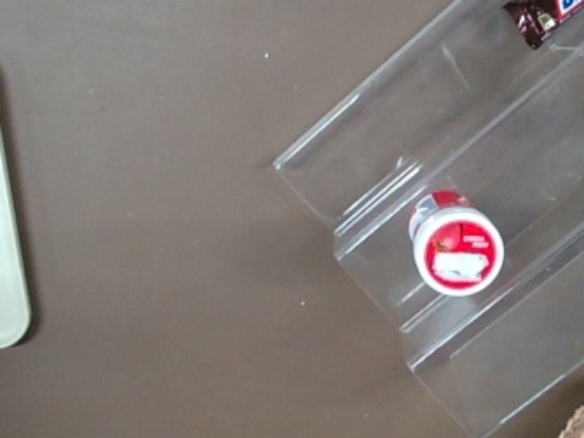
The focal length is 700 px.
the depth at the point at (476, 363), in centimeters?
53.7 centimeters, roughly.
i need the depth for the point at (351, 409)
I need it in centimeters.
Its depth is about 61.1 centimeters.
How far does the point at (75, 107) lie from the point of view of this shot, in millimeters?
575 millimeters.
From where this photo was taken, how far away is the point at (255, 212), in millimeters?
The depth is 580 millimeters.
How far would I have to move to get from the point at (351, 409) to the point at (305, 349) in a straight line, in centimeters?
Somewhere around 7.0 centimeters.
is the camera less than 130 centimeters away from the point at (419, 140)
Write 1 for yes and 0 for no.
1
